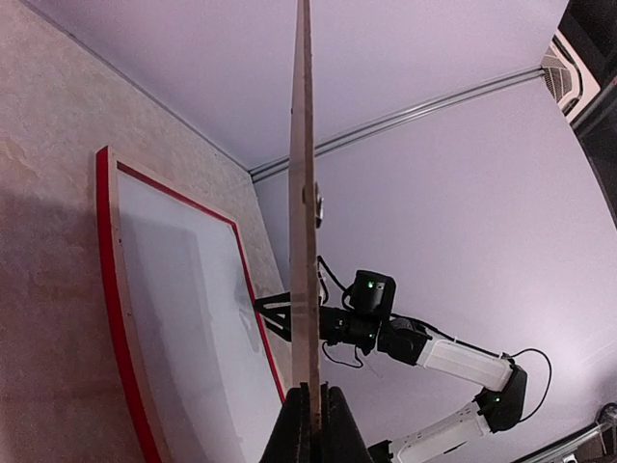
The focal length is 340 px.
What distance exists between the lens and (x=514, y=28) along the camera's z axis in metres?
0.608

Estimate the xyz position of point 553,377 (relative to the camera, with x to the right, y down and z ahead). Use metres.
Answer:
(0.649, 0.386, 0.684)

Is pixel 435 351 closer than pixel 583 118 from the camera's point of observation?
Yes

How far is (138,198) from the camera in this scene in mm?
388

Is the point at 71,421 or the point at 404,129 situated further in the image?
the point at 404,129

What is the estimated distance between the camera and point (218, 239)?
556 millimetres

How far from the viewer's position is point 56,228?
0.248m

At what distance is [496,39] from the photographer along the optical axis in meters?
0.643

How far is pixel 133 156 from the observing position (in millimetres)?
406

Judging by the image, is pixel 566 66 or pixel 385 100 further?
pixel 566 66

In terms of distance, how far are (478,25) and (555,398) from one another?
3.107 ft

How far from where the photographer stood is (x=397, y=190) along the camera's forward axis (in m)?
0.872

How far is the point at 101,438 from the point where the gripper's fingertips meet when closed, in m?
0.236

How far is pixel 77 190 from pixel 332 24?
471mm

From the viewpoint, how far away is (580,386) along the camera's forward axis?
0.654 meters

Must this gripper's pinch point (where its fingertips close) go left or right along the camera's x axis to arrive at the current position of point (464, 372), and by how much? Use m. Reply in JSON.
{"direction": "right", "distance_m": 0.264}

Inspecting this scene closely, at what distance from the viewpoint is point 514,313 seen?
0.748 metres

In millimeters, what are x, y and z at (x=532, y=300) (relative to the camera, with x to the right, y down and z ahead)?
(577, 176, 739)

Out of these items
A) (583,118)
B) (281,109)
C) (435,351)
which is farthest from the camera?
(583,118)

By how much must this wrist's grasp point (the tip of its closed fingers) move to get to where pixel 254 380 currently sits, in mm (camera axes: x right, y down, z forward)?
(-84, 174, 384)

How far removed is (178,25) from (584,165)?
1.048 m

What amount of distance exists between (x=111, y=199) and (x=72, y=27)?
10.29 inches

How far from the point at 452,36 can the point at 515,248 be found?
1.779ft

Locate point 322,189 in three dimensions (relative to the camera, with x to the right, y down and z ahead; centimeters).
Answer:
(3.5, -11.6, 92.4)

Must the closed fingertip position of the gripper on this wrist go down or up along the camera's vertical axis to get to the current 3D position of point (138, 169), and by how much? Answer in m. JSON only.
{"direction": "up", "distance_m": 0.130}

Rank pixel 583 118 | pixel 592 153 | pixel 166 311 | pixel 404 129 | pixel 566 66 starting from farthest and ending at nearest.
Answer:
pixel 592 153
pixel 583 118
pixel 566 66
pixel 404 129
pixel 166 311

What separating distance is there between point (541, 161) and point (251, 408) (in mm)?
924
